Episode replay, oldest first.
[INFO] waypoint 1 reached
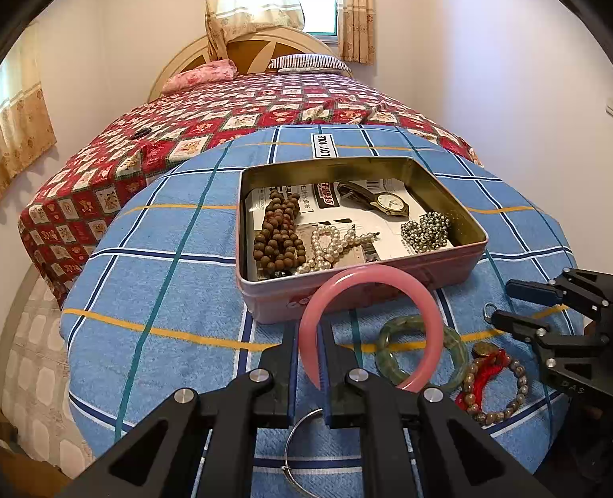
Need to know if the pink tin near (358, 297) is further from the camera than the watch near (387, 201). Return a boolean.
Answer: False
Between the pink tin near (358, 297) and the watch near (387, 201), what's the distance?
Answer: 5.0 inches
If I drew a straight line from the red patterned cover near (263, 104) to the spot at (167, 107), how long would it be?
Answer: 30.2 inches
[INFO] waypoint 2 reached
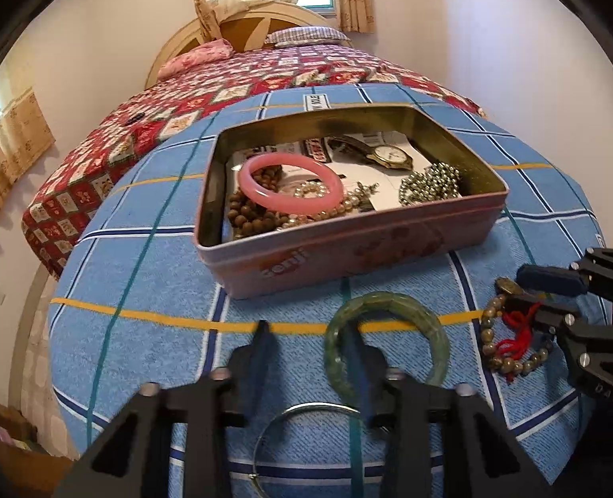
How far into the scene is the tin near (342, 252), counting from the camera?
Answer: 4.9 inches
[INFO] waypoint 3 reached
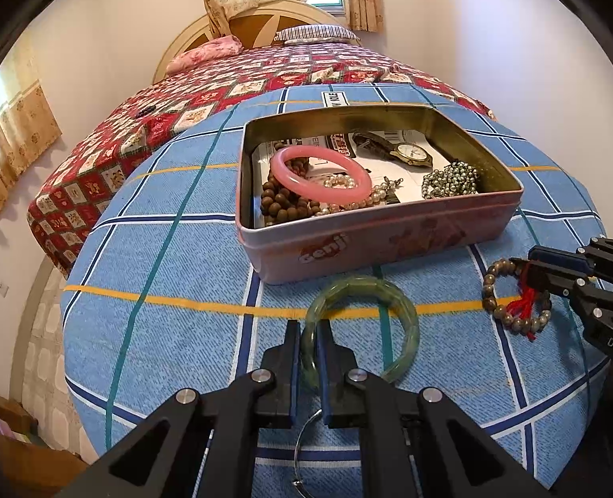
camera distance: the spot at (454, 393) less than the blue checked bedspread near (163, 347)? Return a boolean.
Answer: True
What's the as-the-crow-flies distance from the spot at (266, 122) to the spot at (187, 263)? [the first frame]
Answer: 16.3 inches
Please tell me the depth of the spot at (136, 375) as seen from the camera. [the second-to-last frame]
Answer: 4.0 inches
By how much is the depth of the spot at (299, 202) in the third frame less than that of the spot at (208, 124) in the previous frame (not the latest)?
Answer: 5.5 inches
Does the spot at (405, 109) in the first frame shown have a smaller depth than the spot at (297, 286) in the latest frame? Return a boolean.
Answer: False
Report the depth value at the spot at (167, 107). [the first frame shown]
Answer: 38.7 inches
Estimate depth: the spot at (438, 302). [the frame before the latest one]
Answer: 5.0 inches
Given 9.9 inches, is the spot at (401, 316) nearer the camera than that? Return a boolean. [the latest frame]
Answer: True
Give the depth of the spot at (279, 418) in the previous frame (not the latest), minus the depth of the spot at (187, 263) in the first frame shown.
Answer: -4.2 inches
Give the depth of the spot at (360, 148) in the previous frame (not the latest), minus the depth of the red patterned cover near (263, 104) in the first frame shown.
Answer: -16.8 inches
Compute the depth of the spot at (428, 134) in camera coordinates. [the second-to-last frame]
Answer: 7.7 inches
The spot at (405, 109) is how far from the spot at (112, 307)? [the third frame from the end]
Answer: 36.3 inches
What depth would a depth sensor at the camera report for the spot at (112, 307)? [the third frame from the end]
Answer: 6.1 inches
